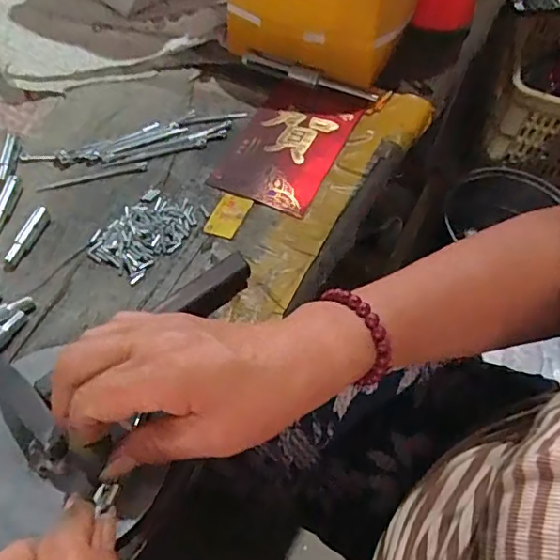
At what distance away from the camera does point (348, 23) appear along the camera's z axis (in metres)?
0.486

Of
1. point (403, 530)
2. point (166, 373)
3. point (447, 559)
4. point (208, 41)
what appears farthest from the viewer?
point (208, 41)

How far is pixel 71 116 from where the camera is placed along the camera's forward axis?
502mm

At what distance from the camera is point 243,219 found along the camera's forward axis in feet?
1.418

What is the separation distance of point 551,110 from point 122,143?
1026 millimetres

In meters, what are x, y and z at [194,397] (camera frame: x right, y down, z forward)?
(-0.041, 0.057, 0.263)

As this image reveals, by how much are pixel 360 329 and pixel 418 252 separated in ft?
3.127

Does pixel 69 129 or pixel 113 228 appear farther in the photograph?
pixel 69 129

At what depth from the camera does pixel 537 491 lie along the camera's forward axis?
27.5 cm

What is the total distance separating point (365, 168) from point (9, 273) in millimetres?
293

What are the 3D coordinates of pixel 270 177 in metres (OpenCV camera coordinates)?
(-0.008, -0.086, 0.457)

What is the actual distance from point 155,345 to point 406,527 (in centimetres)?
24.9

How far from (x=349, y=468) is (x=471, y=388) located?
0.126m

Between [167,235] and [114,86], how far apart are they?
20.0 centimetres

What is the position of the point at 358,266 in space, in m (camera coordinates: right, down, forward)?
(0.119, -0.021, 0.836)

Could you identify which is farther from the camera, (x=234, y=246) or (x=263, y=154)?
(x=263, y=154)

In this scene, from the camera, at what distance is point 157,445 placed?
0.276 m

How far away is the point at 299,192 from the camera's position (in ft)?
1.479

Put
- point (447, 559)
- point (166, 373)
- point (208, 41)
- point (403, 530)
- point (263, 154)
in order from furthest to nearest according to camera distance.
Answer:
point (208, 41) > point (263, 154) > point (403, 530) > point (447, 559) > point (166, 373)

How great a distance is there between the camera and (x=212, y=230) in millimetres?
426

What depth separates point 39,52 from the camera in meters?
0.542

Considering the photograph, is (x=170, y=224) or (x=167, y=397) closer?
(x=167, y=397)

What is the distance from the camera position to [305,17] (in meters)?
0.490
